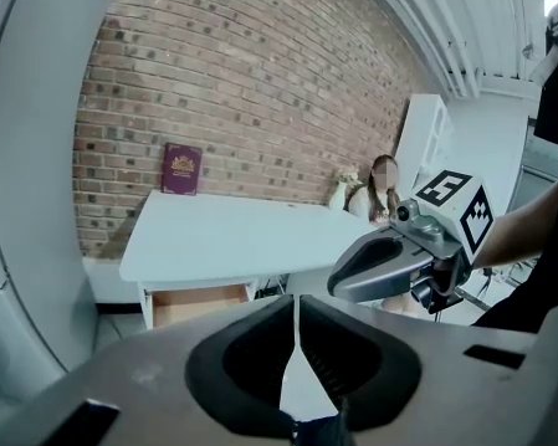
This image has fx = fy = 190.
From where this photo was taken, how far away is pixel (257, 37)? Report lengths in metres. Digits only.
0.680
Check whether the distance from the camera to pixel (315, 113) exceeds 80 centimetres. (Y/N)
Y.
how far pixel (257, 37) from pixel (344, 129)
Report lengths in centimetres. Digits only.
81.7
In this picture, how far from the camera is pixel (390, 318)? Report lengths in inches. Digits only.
2.8
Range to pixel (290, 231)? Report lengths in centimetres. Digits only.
79.1
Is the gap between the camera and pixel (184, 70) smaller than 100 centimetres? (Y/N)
Y.
